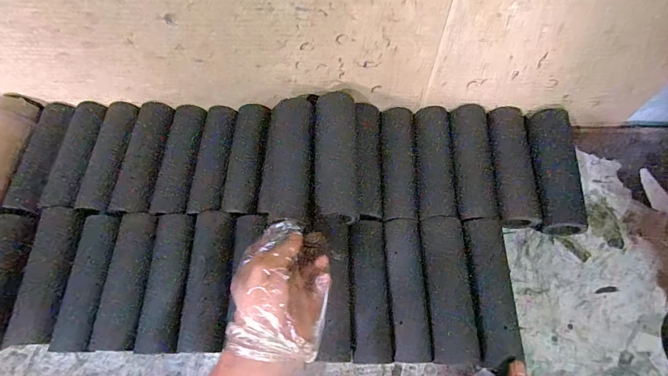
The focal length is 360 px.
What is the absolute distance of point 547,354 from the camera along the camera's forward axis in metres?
0.455

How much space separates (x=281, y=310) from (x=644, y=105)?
0.588m

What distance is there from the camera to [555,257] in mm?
504

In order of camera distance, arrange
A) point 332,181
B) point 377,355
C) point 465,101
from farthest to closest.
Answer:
1. point 465,101
2. point 332,181
3. point 377,355

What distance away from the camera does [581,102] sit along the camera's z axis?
529mm

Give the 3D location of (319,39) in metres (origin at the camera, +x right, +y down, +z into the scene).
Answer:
(-0.018, -0.184, 0.452)

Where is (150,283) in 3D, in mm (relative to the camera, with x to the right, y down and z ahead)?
(-242, 125, 479)

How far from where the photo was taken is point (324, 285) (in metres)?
0.380

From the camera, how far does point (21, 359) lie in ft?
1.579

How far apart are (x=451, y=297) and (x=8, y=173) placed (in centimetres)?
63.6

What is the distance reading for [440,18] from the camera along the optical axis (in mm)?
417

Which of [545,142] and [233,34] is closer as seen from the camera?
[233,34]

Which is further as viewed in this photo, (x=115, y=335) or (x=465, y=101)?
(x=465, y=101)

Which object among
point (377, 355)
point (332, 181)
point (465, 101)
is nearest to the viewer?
point (377, 355)

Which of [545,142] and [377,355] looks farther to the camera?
[545,142]

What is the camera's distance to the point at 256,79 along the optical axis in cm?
51.9

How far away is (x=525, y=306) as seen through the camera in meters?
0.483

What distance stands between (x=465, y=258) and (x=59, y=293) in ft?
1.738

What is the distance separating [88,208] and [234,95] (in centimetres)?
26.1

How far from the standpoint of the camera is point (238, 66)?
0.497m

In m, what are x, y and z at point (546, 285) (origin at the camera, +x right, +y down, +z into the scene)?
(0.286, 0.131, 0.492)

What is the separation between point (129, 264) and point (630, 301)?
0.662m

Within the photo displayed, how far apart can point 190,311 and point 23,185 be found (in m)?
0.314
